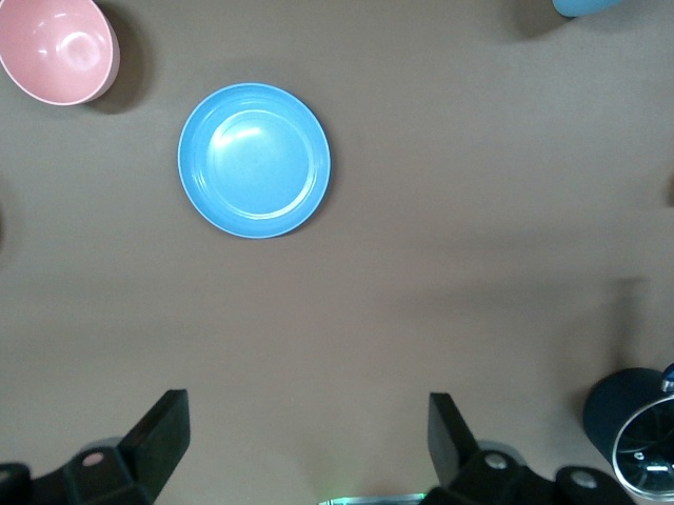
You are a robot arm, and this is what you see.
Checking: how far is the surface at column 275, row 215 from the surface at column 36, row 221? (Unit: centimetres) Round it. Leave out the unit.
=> 34
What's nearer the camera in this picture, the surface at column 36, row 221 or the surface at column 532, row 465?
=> surface at column 36, row 221
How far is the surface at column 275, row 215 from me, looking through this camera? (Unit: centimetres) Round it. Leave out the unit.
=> 56
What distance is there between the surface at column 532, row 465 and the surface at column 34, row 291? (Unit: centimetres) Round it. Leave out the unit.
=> 83
